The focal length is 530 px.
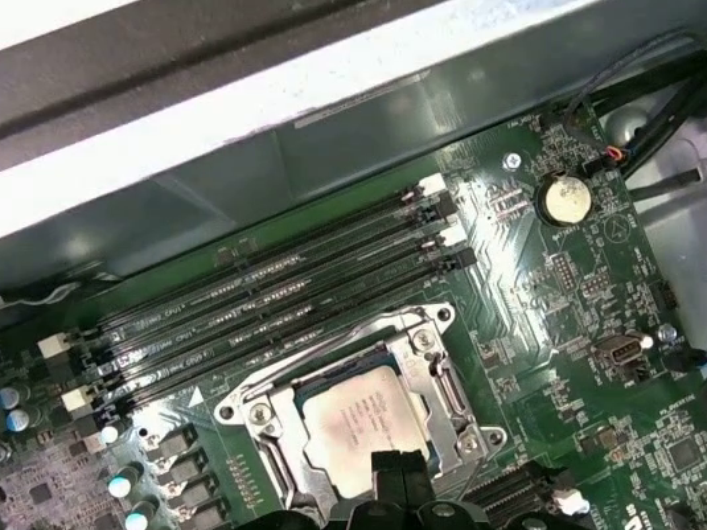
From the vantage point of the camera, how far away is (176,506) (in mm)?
202

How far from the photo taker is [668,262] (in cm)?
23.7

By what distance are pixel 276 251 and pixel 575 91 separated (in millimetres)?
137

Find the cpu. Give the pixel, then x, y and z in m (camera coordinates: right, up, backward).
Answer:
(361, 424), at (0.003, -0.062, -0.202)

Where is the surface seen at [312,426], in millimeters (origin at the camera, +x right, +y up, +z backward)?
(-16, -62, -201)

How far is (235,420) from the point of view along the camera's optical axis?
0.205 meters

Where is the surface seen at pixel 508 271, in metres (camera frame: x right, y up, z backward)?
(0.064, -0.003, -0.216)

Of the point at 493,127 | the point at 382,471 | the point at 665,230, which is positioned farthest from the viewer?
the point at 665,230

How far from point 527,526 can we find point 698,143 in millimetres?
218

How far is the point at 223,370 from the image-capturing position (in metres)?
0.205

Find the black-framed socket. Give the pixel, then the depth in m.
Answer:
(440, 387), 0.207 m

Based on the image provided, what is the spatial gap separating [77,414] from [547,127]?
0.214 m

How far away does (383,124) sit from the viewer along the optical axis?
0.450 feet

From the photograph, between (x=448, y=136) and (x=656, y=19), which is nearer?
(x=656, y=19)

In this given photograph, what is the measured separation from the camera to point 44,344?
0.601ft

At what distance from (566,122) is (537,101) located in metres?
0.014

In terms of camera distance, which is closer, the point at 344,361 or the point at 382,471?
the point at 382,471

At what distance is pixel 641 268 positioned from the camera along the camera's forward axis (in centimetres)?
22.2

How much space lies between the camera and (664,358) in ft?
0.726
